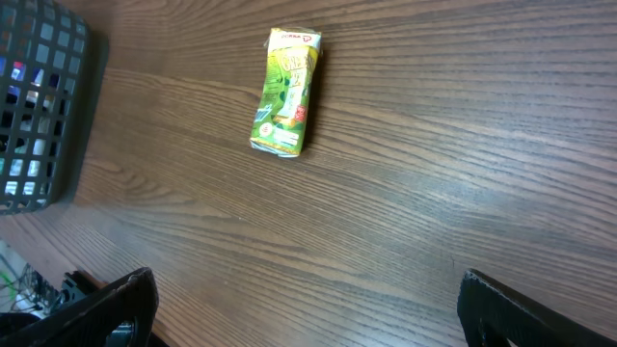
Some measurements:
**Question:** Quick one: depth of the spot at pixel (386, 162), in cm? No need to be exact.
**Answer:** 31 centimeters

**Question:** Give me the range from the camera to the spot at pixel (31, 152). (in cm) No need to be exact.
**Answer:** 49 centimeters

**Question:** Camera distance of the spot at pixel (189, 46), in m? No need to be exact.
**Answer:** 0.47 meters

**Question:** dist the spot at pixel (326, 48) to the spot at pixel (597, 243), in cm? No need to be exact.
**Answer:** 30 centimeters

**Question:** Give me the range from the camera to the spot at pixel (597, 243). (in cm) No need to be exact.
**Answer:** 23 centimeters

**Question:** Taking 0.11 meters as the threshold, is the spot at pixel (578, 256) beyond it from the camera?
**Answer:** yes

